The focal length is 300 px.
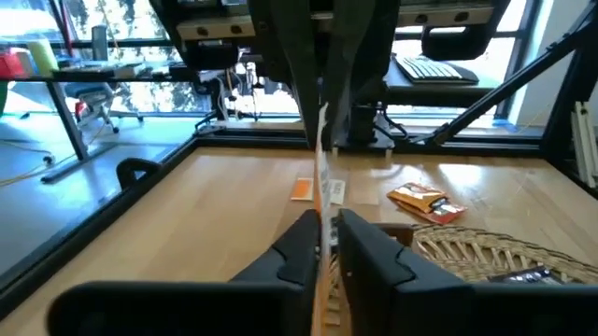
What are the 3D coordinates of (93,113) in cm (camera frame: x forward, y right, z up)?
(325.0, -225.6, 62.8)

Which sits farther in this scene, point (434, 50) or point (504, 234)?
point (504, 234)

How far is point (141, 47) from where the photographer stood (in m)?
3.00

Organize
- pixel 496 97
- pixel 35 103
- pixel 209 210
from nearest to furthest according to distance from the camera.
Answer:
pixel 209 210 → pixel 496 97 → pixel 35 103

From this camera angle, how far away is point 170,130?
3236mm

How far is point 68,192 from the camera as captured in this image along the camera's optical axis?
2137 millimetres

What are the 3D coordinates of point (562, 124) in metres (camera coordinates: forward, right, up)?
(0.538, 0.468, 0.084)

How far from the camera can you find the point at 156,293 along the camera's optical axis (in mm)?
35

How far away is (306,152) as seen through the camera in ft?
2.10

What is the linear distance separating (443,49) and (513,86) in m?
0.45

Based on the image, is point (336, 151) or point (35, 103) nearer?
point (336, 151)

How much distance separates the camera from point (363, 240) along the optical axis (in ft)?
0.27

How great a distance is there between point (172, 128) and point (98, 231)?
3152mm

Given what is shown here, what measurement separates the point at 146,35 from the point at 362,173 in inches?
128.32

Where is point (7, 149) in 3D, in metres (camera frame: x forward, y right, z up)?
(2.817, -2.772, 0.202)

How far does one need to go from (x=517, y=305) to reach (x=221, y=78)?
221.1cm

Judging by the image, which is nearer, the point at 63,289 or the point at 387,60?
the point at 387,60

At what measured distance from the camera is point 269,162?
598 mm

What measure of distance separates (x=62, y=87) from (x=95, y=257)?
269.6 cm

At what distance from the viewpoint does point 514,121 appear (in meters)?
3.03

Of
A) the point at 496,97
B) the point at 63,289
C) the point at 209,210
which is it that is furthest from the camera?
the point at 496,97

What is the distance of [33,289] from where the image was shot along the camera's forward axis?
0.32m

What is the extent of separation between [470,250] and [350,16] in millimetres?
332
